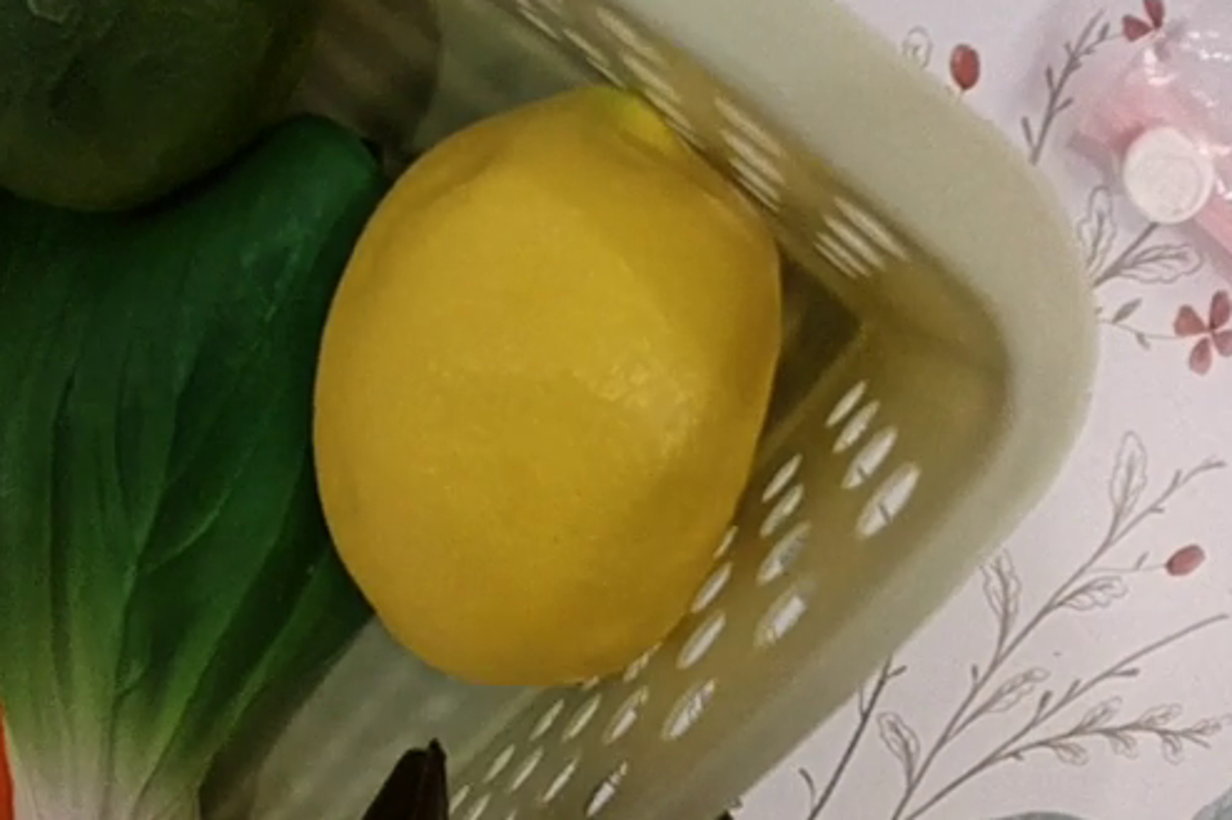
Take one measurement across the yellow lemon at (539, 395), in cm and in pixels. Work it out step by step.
Physical size ~ 7.6 cm
Opposite edges: (441, 670), (643, 104)
Size in the image = sqrt((643 - 441)**2 + (670 - 104)**2) = 601 px
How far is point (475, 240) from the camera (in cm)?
9.4
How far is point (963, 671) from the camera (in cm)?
13.8
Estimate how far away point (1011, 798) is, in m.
0.14
